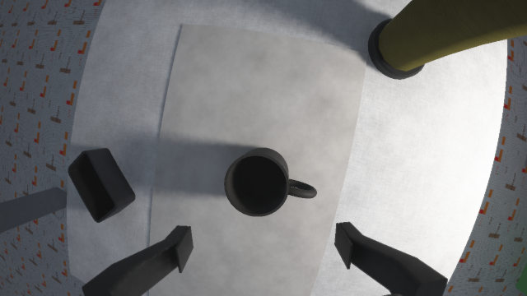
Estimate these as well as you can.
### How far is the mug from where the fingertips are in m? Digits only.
0.21

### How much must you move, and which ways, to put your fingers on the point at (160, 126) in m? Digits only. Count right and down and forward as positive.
[-0.15, -0.06, 0.23]

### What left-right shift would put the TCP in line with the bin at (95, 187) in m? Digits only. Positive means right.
-0.29

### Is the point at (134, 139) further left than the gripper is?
yes

